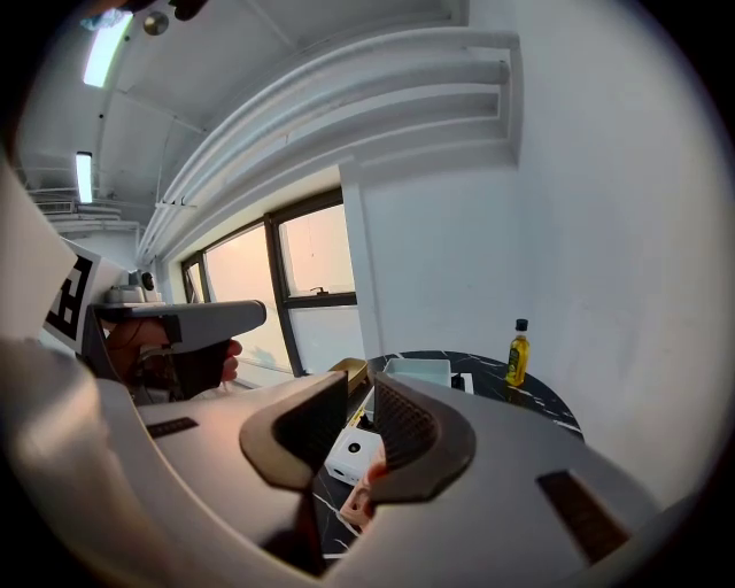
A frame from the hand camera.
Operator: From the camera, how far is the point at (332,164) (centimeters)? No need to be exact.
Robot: Somewhere near 98 cm.
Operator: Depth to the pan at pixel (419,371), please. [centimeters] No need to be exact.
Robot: The pan at pixel (419,371) sits about 43 cm away.
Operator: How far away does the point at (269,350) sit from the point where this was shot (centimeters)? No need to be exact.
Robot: Around 192 cm.
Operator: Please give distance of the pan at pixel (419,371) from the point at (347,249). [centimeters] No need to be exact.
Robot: About 113 cm apart.
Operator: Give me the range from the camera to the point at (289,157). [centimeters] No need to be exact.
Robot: Roughly 106 cm from the viewpoint.
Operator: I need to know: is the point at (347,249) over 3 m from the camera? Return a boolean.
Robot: false
